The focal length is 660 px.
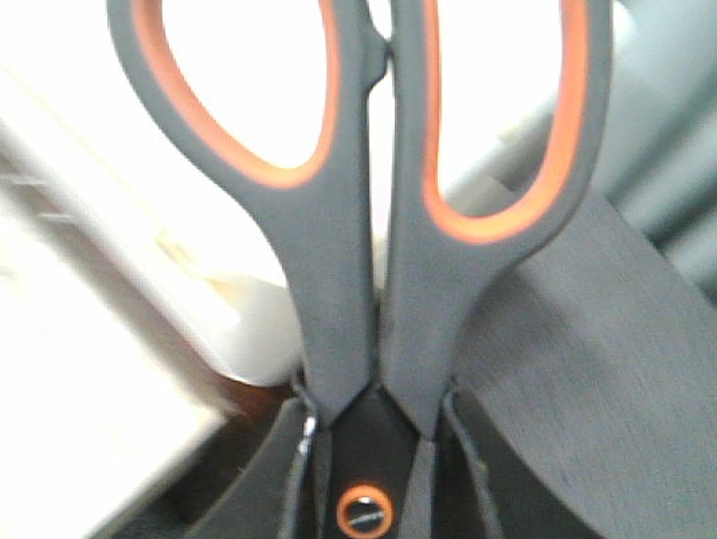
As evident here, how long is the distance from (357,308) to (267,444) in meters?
0.025

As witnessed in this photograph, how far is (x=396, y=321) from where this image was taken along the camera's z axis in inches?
4.18

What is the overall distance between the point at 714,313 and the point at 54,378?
585 millimetres

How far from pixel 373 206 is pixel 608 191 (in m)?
0.595

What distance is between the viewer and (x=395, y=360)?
0.108 m

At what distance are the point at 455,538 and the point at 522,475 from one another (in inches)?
0.69

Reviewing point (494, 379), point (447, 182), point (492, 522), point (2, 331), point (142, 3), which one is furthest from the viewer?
point (494, 379)

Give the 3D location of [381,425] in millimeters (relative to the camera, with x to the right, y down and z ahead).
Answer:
(4, 26, 111)

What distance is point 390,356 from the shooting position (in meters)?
0.108

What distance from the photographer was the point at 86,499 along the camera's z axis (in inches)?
11.09

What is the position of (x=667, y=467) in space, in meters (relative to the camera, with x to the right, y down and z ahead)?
(0.250, 0.159, 0.533)

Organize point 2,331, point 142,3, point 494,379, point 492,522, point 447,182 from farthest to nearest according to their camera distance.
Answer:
1. point 494,379
2. point 2,331
3. point 447,182
4. point 142,3
5. point 492,522

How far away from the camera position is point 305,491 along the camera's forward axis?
0.286ft

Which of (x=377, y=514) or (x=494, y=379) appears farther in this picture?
(x=494, y=379)

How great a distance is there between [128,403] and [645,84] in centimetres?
48.3

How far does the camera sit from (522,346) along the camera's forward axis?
0.545 metres

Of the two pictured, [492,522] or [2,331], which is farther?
[2,331]

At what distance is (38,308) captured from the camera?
314 mm

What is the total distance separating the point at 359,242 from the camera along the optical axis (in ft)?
0.339

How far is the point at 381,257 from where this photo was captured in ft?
0.391

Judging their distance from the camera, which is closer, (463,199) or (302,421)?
(302,421)

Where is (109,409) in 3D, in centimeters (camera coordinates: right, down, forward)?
(-11.3, 6.3, 30.1)

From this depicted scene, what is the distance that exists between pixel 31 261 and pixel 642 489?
46.1cm
